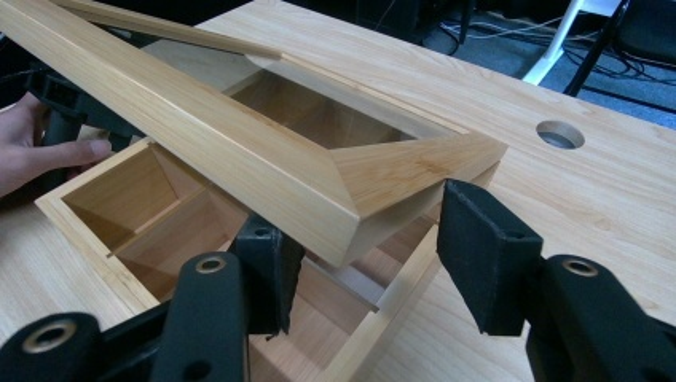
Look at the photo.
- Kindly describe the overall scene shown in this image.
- A compartmented wooden box rests on a light wood-grain desk, with a framed wooden piece lying at an angle across its top. Black gripper jaws extend from the bottom of the view, and a hand is visible at the left. Beyond the desk, cables and furniture legs can be seen over a blue floor.
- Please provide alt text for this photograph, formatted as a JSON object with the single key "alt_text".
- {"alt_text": "A wooden box with compartments on a light wooden desk, its framed lid tilted across the top, with black gripper jaws in the foreground."}
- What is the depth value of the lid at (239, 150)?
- ~8.2 cm
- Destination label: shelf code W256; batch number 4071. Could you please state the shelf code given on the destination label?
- The shelf code is W256.
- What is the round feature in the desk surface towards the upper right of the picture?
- It is a round hole in the desktop.
